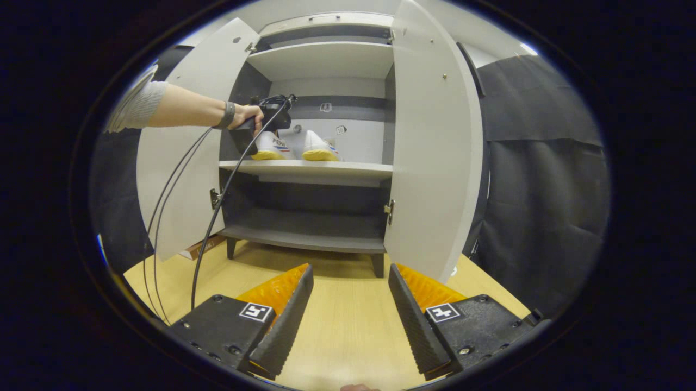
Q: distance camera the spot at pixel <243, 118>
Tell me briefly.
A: About 10.3 inches.
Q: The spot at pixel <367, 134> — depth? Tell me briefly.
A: 23.9 inches.
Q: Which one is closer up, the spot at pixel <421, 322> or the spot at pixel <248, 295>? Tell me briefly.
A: That's the spot at pixel <421, 322>.
